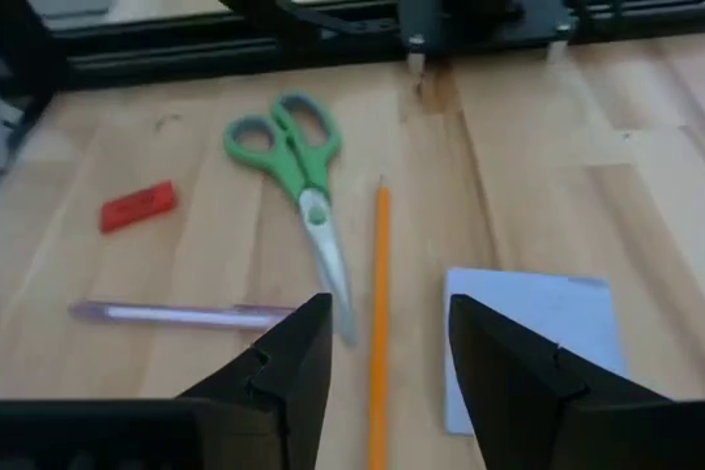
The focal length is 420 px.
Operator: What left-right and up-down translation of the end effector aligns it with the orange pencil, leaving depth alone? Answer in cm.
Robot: left by 0.1 cm, then down by 7.9 cm
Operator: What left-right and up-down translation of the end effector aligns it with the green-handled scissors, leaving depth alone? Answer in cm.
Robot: left by 5.1 cm, then up by 0.6 cm
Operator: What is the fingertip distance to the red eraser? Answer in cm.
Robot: 21.9 cm
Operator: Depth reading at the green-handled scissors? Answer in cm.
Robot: 27.9 cm
